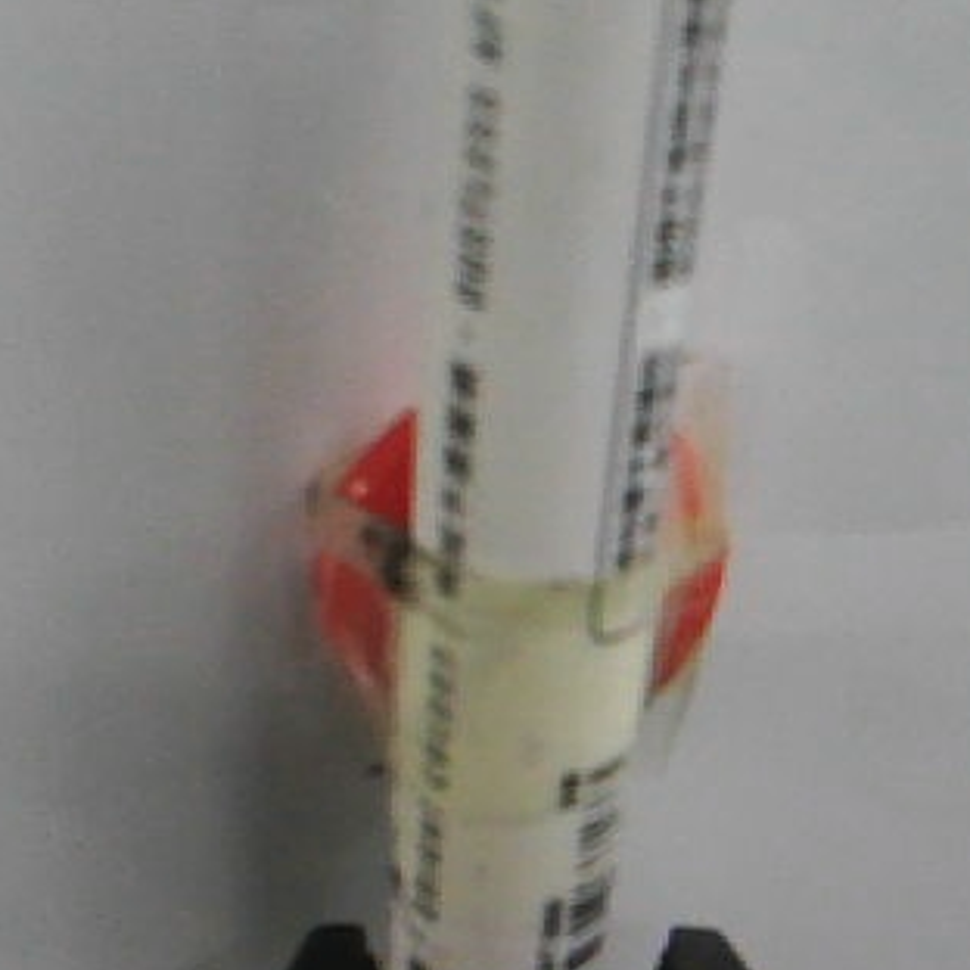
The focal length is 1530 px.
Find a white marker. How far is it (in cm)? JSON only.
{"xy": [592, 17], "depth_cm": 7.4}
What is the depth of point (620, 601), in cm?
9.2
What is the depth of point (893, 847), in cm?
13.9
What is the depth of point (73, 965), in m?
0.123
